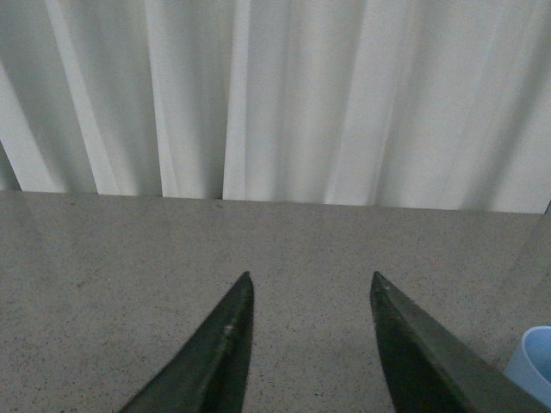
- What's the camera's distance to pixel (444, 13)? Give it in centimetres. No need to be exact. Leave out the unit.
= 50
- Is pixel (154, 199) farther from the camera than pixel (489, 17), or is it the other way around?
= pixel (154, 199)
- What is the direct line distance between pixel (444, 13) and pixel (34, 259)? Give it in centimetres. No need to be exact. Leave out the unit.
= 73
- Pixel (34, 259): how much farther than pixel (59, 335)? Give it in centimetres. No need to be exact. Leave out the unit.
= 13
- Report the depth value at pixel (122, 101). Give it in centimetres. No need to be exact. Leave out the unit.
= 63
